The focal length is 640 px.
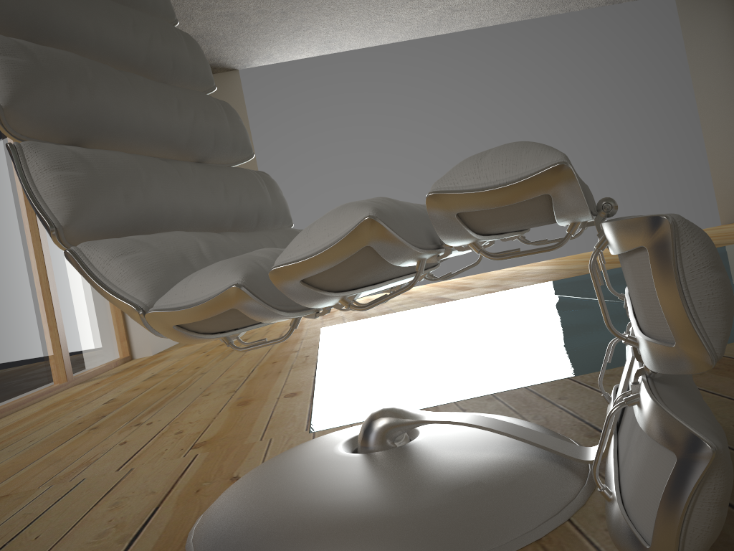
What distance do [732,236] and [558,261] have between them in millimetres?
1545

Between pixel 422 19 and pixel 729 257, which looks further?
pixel 422 19

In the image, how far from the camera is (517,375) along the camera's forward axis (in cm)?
141

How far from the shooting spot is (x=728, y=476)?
49 cm

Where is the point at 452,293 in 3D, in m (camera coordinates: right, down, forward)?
(0.59, 0.26, 4.35)

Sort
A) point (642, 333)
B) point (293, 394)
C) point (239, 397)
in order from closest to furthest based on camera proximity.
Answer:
point (642, 333)
point (293, 394)
point (239, 397)

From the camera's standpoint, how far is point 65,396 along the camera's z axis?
2.76 metres

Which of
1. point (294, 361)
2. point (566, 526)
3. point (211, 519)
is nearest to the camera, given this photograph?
point (566, 526)

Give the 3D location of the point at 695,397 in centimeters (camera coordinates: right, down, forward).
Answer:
(32, 14, 62)

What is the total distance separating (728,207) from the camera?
657 cm

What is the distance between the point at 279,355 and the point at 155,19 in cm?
181

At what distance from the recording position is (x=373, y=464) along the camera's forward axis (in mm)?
783

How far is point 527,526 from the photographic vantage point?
0.65 meters

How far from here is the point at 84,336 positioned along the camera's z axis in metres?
3.46

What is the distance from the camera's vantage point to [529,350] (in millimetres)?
1683

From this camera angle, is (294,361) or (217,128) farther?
(294,361)

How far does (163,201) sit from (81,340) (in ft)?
9.55

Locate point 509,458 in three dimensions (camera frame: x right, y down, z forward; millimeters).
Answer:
(170, 241, 759)

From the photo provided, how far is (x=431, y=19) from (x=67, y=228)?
5760mm

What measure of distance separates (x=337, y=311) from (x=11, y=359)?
2534 millimetres

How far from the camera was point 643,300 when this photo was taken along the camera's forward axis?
0.53m

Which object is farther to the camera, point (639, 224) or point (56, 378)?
point (56, 378)

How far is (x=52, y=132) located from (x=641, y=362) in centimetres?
74
